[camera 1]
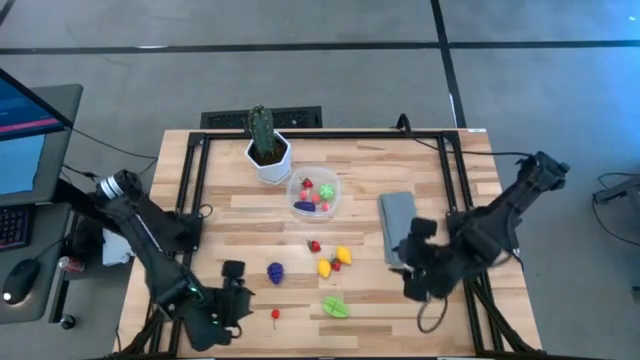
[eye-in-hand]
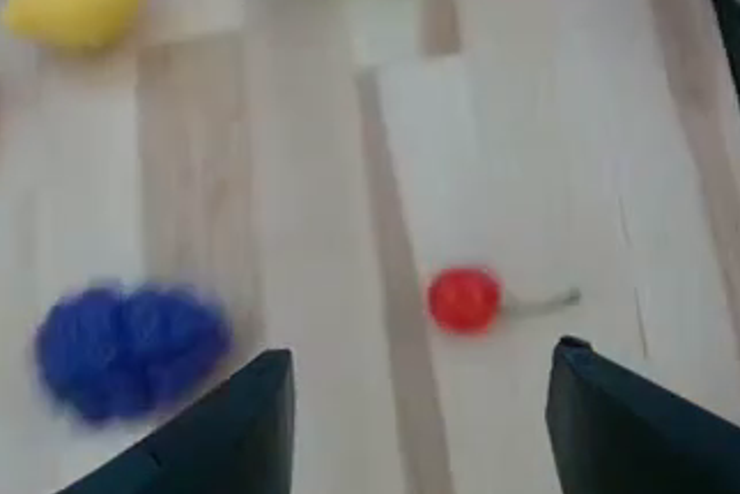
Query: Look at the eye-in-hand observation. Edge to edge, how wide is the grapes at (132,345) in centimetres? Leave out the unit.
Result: 4.5
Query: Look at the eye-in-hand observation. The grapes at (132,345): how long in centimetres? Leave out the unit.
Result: 6.3
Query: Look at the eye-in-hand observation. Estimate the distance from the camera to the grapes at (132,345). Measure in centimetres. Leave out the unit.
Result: 24.0
